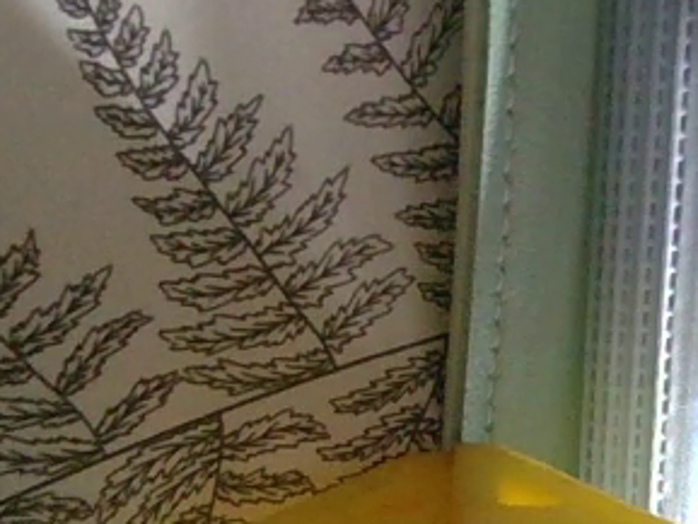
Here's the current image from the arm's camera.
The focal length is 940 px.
- Distance of the open sage-green soft card holder at <491, 56> from the lens?
1) 8 centimeters 2) 4 centimeters
- 1
- How far does the spot at <578, 39> lie from the point of view of this shot?
1) 4 centimeters 2) 18 centimeters 3) 39 centimeters 4) 8 centimeters
- 4
- How far into the scene is the spot at <474, 78>, counting from the camera?
1) 9 centimeters 2) 13 centimeters
- 1
- How far back from the lens is the spot at <665, 37>?
1) 8 centimeters 2) 16 centimeters
- 1
